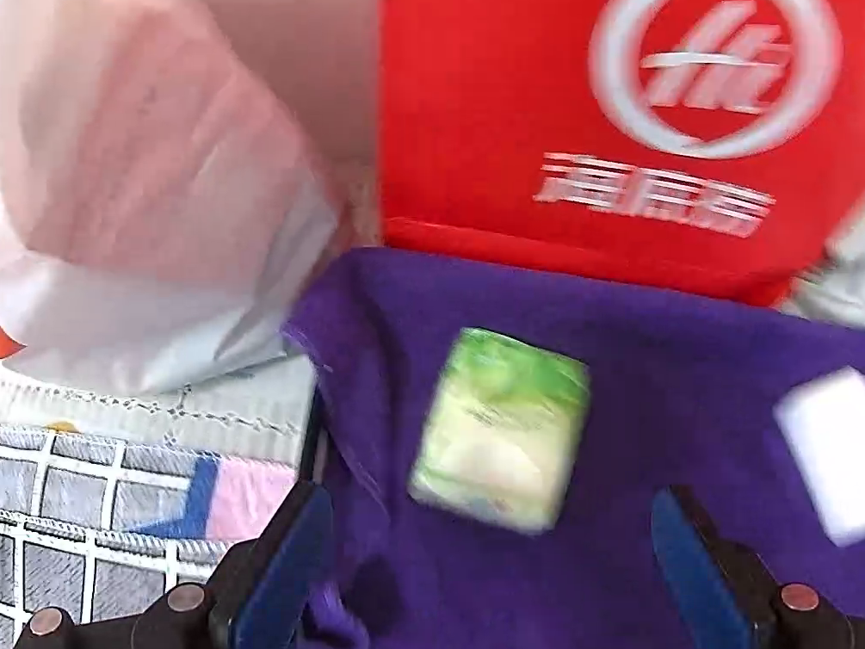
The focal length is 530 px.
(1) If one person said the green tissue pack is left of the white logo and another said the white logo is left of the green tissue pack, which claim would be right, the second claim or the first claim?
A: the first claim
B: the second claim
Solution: A
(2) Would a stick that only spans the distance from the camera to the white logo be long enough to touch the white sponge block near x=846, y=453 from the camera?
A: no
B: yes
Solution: A
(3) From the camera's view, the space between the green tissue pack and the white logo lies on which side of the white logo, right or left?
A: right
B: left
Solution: B
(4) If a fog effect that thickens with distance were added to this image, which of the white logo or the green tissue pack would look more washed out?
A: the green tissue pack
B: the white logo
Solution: A
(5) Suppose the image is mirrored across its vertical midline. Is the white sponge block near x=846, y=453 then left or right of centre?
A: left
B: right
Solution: A
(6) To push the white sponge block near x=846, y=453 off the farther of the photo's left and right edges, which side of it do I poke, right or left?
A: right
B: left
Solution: A
